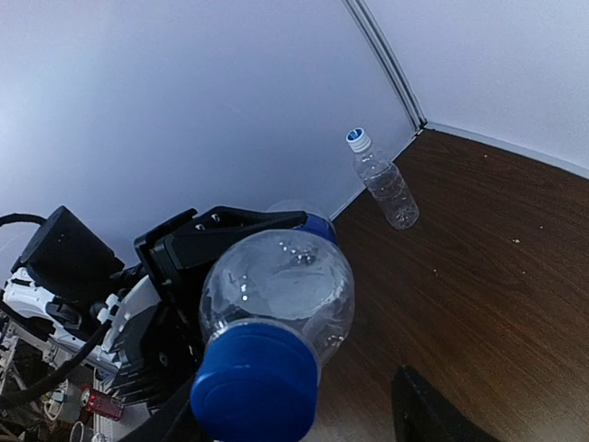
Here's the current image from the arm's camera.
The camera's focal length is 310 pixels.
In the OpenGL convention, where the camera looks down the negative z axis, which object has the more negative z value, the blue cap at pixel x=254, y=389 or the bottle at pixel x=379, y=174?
the bottle
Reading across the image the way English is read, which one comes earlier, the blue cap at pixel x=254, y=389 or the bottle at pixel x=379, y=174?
the blue cap
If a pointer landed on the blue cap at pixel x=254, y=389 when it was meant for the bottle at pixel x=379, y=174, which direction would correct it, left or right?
right
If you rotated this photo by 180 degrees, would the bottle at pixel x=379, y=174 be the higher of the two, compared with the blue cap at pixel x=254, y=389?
no
